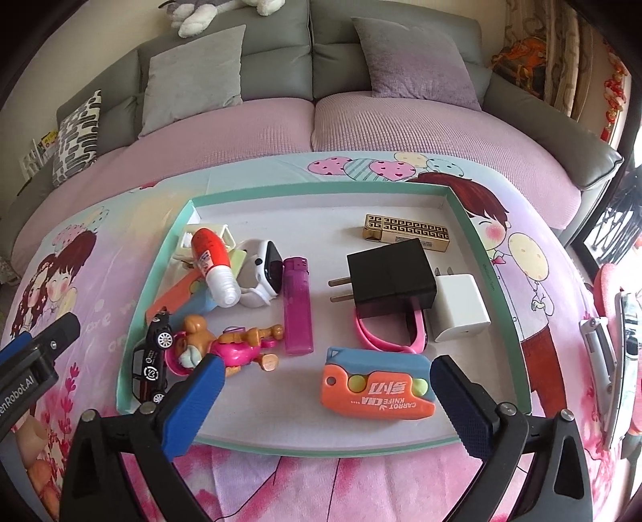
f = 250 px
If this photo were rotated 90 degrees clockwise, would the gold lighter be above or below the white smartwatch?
below

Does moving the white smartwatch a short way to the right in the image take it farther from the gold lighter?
no

